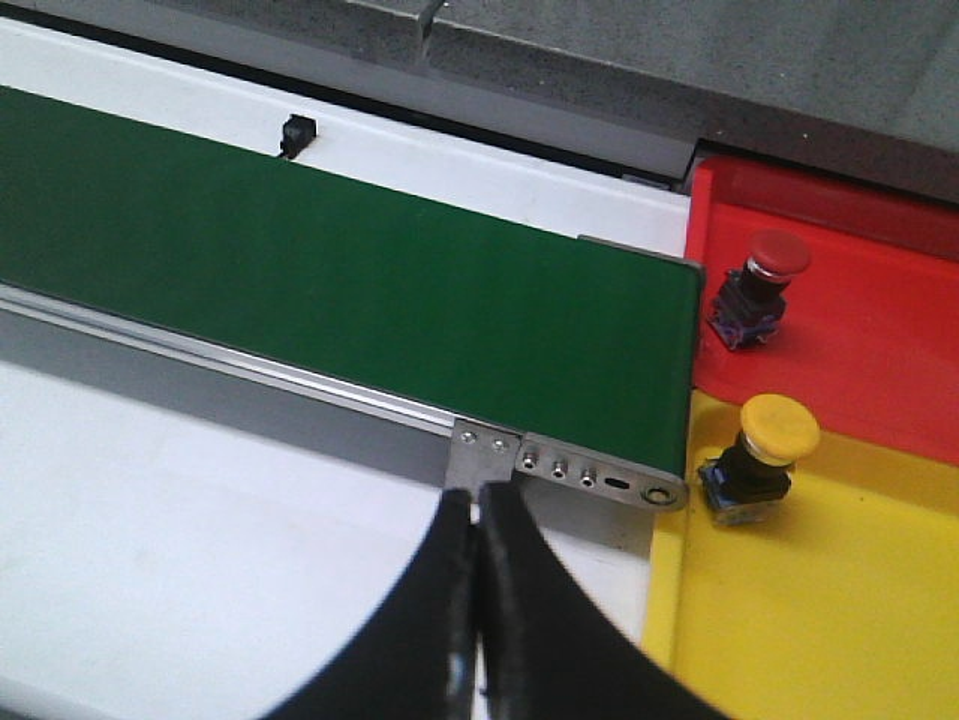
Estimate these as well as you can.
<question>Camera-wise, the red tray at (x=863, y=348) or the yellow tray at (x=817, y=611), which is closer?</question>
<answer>The yellow tray is closer.</answer>
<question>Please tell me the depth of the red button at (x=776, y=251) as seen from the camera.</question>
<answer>The red button at (x=776, y=251) sits about 0.440 m away.</answer>
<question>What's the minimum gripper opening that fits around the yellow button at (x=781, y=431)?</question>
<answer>Around 0.036 m across.</answer>
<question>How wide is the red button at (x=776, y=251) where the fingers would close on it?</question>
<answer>Probably around 0.035 m.</answer>
